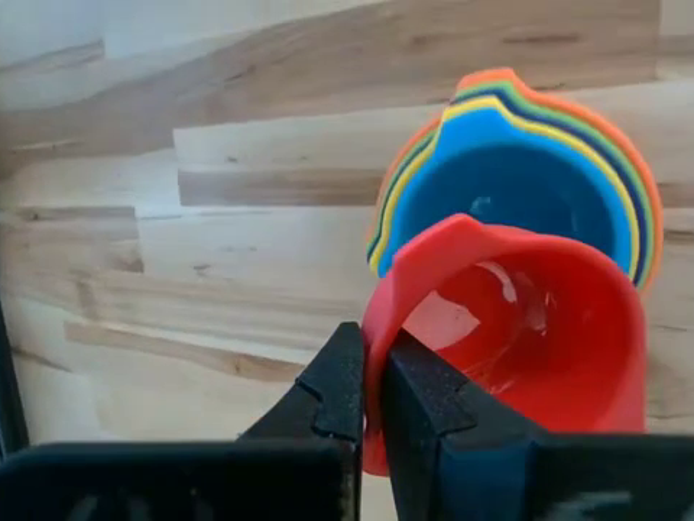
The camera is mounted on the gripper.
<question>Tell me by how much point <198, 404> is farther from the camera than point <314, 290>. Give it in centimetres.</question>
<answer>5.7 cm</answer>
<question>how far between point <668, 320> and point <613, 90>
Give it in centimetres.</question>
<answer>8.9 cm</answer>
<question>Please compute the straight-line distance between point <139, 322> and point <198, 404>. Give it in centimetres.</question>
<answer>7.0 cm</answer>
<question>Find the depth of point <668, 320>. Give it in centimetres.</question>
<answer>18.3 cm</answer>
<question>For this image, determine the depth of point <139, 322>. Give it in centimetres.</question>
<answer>31.4 cm</answer>
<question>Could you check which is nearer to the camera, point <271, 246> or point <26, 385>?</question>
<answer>point <271, 246></answer>
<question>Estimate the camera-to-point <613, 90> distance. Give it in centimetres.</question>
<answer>17.5 cm</answer>
